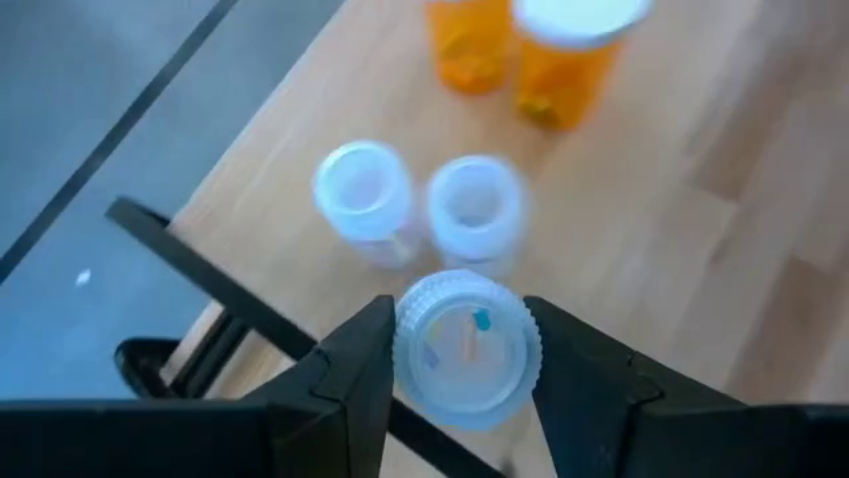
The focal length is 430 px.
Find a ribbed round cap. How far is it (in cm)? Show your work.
Location: (410, 348)
Edges: (463, 428), (472, 272)
Span in pixels = √((472 - 463)² + (428 - 272)²) = 156 px
Real span ≈ 3.3 cm
Distance = focal length · real span / span in pixels = 430 · 3.3 / 156 = 9.1 cm
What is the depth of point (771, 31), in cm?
36.3
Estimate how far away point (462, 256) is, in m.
0.14
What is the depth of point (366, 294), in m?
0.20
